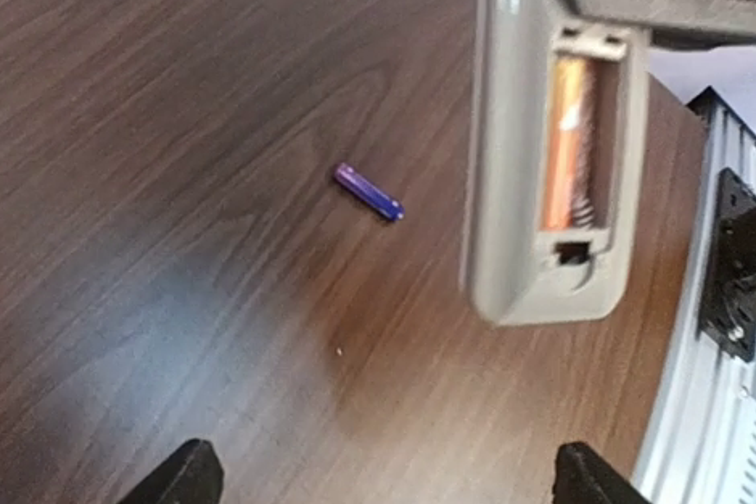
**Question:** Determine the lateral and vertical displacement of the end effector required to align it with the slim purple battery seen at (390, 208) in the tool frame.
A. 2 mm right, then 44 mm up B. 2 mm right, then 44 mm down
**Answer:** B.

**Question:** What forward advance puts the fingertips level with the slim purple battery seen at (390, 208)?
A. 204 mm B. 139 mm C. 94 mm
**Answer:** A.

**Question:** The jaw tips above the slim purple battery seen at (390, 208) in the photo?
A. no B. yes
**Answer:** A.

